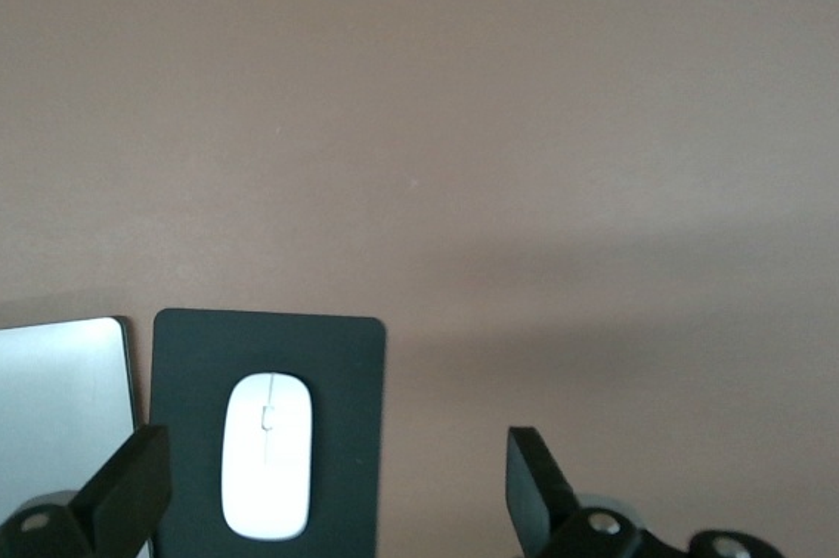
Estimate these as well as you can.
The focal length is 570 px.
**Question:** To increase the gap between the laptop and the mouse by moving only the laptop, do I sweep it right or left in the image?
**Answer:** left

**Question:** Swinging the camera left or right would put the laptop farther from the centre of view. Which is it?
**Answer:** right

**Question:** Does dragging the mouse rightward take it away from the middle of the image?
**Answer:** no

